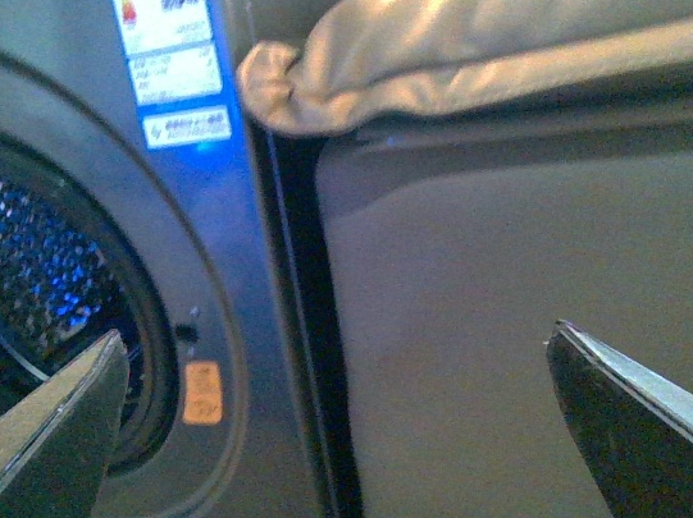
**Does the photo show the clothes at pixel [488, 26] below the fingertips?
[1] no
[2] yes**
1

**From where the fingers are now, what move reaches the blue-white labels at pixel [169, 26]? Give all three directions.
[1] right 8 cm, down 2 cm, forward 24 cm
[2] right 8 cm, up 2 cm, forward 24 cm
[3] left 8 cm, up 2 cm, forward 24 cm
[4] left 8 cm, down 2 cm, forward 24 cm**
3

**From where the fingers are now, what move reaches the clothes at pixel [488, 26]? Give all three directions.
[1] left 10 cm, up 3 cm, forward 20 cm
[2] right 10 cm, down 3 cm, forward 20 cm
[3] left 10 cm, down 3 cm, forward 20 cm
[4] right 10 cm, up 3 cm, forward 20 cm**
4

